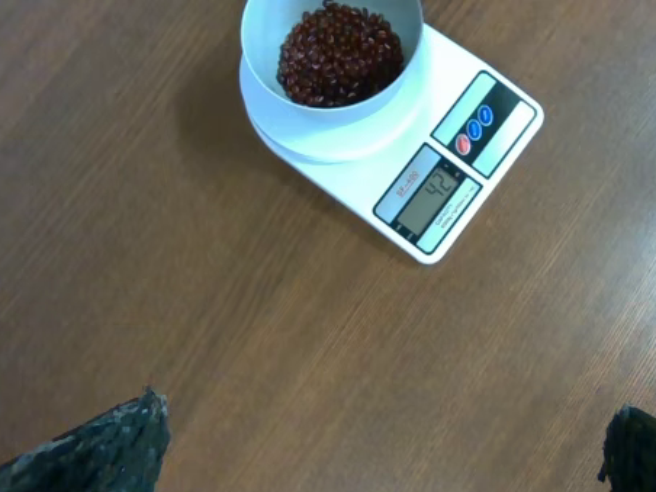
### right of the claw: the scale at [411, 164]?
yep

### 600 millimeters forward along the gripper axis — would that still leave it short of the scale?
nope

